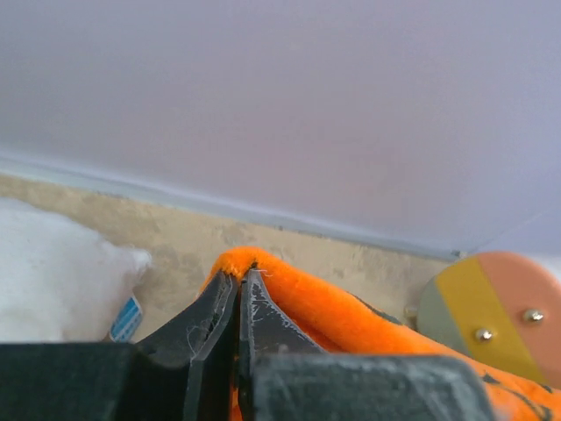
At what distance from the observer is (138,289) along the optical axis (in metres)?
0.476

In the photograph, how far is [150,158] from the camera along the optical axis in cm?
52.9

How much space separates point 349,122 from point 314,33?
0.146 m

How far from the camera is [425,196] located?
703 mm

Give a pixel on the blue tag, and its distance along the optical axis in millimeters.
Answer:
(127, 317), 416 millimeters

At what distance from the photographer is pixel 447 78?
1.594 ft

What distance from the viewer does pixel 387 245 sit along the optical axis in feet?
2.614

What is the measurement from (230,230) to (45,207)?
0.874 feet

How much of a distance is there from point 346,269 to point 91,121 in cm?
48.0

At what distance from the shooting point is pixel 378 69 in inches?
18.13

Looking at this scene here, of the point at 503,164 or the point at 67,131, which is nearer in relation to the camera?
the point at 67,131

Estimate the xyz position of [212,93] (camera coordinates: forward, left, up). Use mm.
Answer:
(455, 83, 142)

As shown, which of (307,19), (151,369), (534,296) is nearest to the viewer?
(151,369)

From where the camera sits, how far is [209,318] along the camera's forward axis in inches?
3.62

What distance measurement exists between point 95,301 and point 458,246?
2.685ft

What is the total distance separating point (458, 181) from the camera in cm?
68.2

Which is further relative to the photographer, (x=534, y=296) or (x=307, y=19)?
(x=534, y=296)

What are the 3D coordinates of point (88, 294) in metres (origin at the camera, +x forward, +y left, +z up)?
(0.317, 0.168, -0.073)
